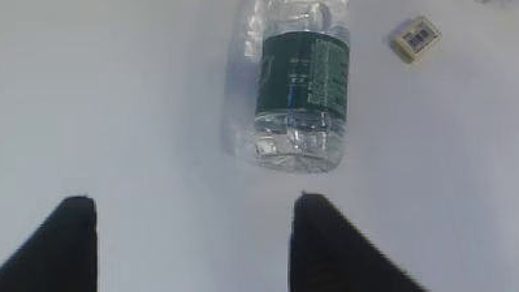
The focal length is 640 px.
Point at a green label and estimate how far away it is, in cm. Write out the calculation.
Position in the image: (305, 68)
Edge pixels: (261, 70), (346, 78)
Apparent span = √((346 − 261)² + (78 − 70)²) = 85 px
Real span ≈ 5.6 cm
Distance = focal length × real span / apparent span = 640 × 5.6 / 85 = 42.2 cm
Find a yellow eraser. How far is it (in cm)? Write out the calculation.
Position in the image: (420, 34)
Edge pixels: (404, 27), (427, 50)
Apparent span = √((427 − 404)² + (50 − 27)²) = 33 px
Real span ≈ 2.3 cm
Distance = focal length × real span / apparent span = 640 × 2.3 / 33 = 44.6 cm
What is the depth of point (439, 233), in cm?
44.0
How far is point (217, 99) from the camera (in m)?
0.461
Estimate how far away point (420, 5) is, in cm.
49.8
